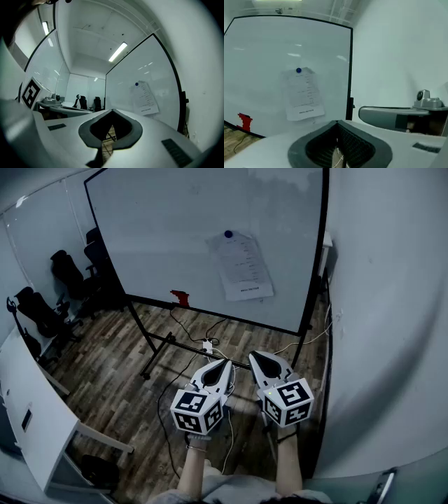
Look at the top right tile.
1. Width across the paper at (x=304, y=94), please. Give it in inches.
8.3 in
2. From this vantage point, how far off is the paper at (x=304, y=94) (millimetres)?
I'd say 471 mm.
